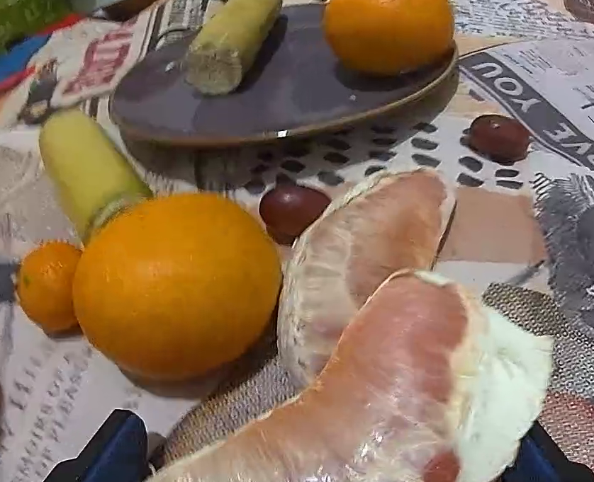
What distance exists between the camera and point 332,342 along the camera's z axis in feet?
0.365

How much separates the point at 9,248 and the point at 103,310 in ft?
0.391

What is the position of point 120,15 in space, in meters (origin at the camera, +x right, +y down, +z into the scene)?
(-0.404, -0.532, 0.860)

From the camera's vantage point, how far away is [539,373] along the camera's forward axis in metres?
0.091

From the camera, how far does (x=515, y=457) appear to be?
0.274 ft

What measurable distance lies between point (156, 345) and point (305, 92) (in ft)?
0.532

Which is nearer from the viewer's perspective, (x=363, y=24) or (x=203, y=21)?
(x=363, y=24)

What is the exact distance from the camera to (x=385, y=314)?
108 mm

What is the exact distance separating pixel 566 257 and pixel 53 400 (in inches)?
7.32

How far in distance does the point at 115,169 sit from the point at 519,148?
0.559 feet

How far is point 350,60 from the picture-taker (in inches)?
8.23

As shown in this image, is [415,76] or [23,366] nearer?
[23,366]

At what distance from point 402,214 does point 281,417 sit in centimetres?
7.8

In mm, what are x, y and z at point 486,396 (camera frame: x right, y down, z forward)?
(43, 34, 89)

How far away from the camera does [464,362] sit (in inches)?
3.75

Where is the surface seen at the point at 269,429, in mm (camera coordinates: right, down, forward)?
(-7, 43, 94)

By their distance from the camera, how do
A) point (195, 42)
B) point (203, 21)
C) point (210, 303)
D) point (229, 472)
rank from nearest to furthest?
1. point (229, 472)
2. point (210, 303)
3. point (195, 42)
4. point (203, 21)

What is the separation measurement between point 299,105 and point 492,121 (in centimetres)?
9.4

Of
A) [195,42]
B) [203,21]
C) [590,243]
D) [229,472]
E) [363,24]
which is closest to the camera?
[229,472]

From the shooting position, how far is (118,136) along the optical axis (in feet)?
0.760

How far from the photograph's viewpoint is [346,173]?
18.0 centimetres

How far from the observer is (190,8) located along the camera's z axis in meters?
0.357

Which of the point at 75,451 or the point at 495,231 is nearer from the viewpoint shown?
the point at 75,451
